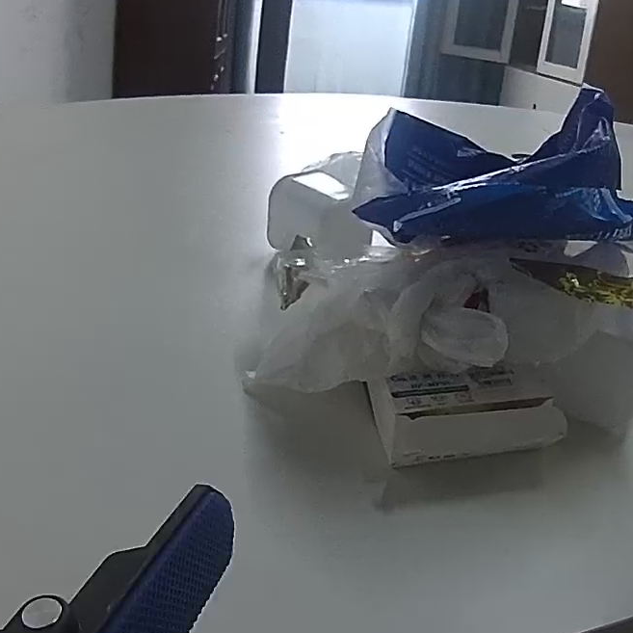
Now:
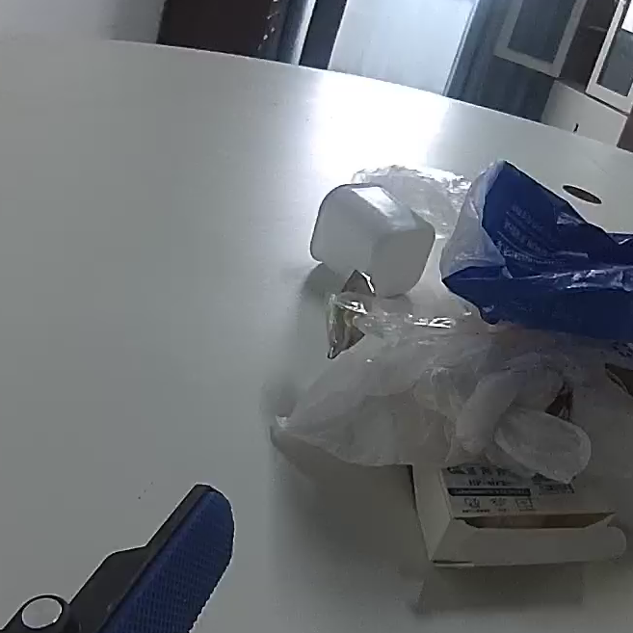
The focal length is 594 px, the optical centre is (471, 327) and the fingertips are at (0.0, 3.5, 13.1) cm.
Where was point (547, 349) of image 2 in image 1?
[458, 256]
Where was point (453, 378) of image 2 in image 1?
[378, 294]
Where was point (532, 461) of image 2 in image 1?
[456, 351]
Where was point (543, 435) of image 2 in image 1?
[463, 327]
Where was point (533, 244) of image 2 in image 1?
[438, 177]
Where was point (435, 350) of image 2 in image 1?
[366, 280]
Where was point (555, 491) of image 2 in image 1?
[492, 384]
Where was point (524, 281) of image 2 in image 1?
[419, 197]
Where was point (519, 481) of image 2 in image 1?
[457, 379]
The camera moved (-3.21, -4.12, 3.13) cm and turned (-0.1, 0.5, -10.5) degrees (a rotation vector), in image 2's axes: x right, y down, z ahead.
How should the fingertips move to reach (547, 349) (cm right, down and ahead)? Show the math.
In image 1: (458, 256)
Lens distortion: small
With the camera's turn undone = (458, 256) rotated by (0.1, -0.5, 10.5) degrees = (466, 253)
Parallax in y = 253 - 349 = -96 px
Pixels from centre = 253 - 327 = -74 px
Depth = (focal length * move down - pixels from centre * move ahead) / parallax = (594 * (-4.12) - (-74) * 3.13) / (-96) = (-2447.28 - (-231.62)) / (-96) = -2215.66 / (-96) = 23.1 cm
Right of the camera = (x - centre x) * depth / focal length = (547 - 471) * 23.1 / 594 = 3.0 cm
Down from the camera = (y - centre y) * depth / focal length = (349 - 327) * 23.1 / 594 = 0.9 cm
From the fingertips = (right, down, depth) - fingertips = (3.0, 0.9, 23.1) - (0.0, 3.5, 13.1) = (3.0, -2.6, 10.0) cm
Between the fingers? no
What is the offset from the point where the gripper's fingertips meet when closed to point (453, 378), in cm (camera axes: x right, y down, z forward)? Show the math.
In image 1: (378, 294)
Lens distortion: small
With the camera's turn undone = (378, 294) rotated by (0.1, -0.5, 10.5) degrees = (380, 276)
Parallax in y = 276 - 378 = -102 px
Pixels from centre = 276 - 327 = -51 px
Depth = (focal length * move down - pixels from centre * move ahead) / parallax = (594 * (-4.12) - (-51) * 3.13) / (-102) = (-2447.28 - (-159.63)) / (-102) = -2287.65 / (-102) = 22.4 cm
Right of the camera = (x - centre x) * depth / focal length = (453 - 471) * 22.4 / 594 = -0.7 cm
Down from the camera = (y - centre y) * depth / focal length = (378 - 327) * 22.4 / 594 = 1.9 cm
From the fingertips = (right, down, depth) - fingertips = (-0.7, 1.9, 22.4) - (0.0, 3.5, 13.1) = (-0.7, -1.6, 9.3) cm
Between the fingers? no
